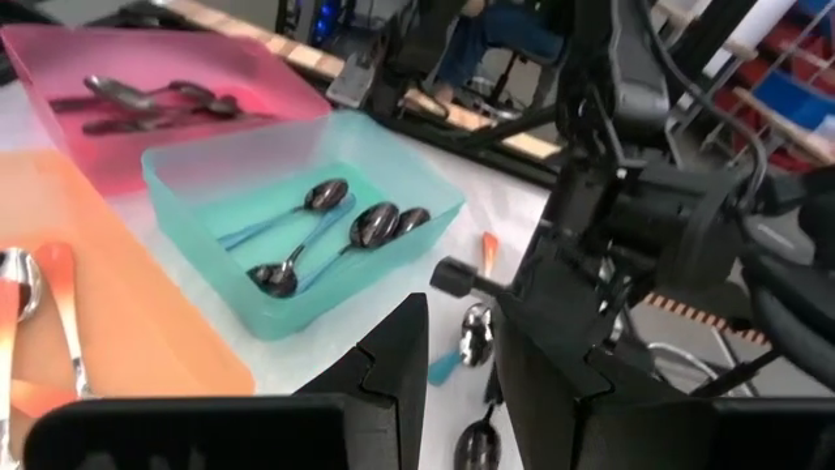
Q: Which way must the teal tray near column 227, row 180 move to reach the dark spoon near column 479, row 441, left or right?
a: left b: right
A: b
Q: So in this shot, is the orange-handled spoon near column 54, row 255 right or left of the dark spoon near column 479, row 441?
a: left b: right
A: a
Q: Does the orange tray near column 158, row 354 fall inside a 70 centimeters radius around the gripper's fingertips?
a: No b: Yes
A: b
